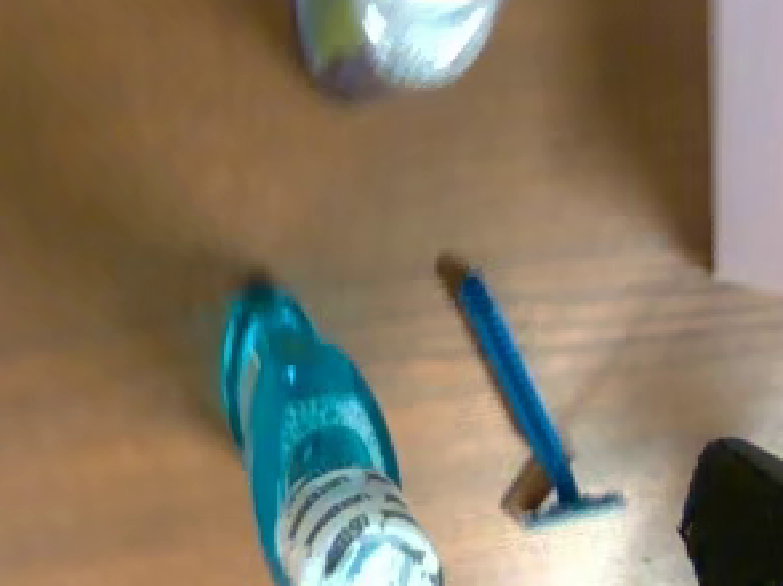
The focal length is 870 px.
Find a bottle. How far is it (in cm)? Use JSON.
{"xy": [347, 547], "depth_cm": 17.9}
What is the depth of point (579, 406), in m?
0.372
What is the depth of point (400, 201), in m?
0.361
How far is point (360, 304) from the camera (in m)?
0.359
